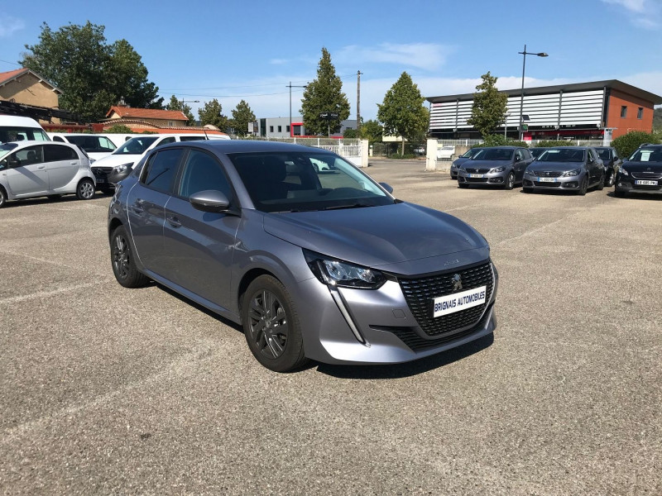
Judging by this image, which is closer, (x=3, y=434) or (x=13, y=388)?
(x=3, y=434)

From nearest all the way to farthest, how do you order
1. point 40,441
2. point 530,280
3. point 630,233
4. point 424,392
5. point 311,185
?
point 40,441 < point 424,392 < point 311,185 < point 530,280 < point 630,233

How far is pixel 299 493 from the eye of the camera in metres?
2.59

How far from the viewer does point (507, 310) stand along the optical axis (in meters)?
5.39

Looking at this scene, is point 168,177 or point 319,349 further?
point 168,177

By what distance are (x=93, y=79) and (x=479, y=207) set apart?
231 ft

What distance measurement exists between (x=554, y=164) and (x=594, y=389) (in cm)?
1517

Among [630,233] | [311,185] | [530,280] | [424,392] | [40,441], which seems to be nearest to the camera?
[40,441]

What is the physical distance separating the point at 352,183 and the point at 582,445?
9.33 ft

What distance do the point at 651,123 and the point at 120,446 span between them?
83171 mm

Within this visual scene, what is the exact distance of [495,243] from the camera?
8922 millimetres

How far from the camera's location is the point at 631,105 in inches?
2584

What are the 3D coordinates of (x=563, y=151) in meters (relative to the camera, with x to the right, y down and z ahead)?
(7.64, -3.17, 18.36)

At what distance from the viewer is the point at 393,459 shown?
2869 millimetres

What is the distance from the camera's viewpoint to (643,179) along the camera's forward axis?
607 inches

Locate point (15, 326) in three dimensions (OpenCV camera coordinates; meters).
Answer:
(-2.73, 0.68, 4.83)

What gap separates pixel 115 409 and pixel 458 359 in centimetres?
239

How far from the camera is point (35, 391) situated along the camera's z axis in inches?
142

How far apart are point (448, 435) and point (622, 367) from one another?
1757mm

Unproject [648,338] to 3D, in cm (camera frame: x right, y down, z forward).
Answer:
(264, 75, 464)

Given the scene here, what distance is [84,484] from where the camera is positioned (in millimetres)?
2637

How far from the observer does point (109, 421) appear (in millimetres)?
3221

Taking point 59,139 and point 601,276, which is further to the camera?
point 59,139
